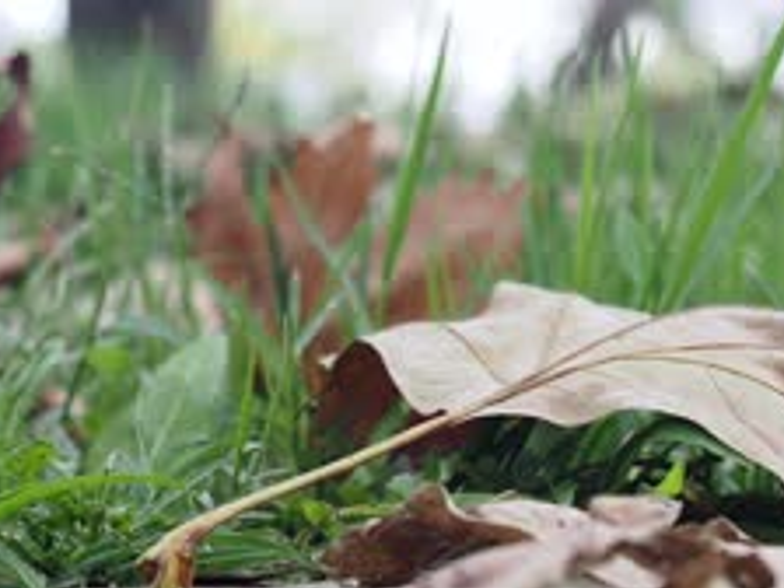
Length of the leaf stem at (190, 533) (longest side)? (Unit: cm) about 6 cm
The leaf stem at (190, 533) is how far from the camera? (Unit: cm) about 51 cm
